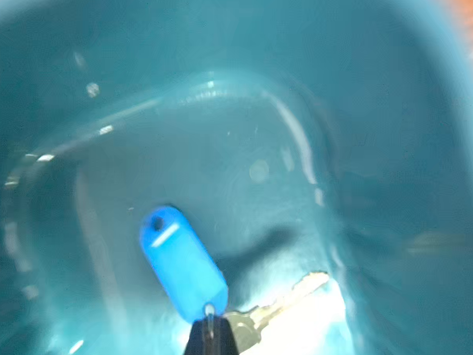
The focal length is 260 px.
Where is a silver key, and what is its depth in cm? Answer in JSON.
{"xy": [247, 323], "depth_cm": 11.3}
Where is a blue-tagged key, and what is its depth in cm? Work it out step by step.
Position in the image: (189, 275)
Endpoints: (150, 214), (207, 304)
Apparent size = √((207 - 150)² + (304 - 214)²) = 107 px
Physical size ≈ 3.9 cm
Distance = focal length × physical size / apparent size = 260 × 3.9 / 107 = 9.5 cm
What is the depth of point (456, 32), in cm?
10.5
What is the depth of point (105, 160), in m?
0.113
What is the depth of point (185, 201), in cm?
11.3
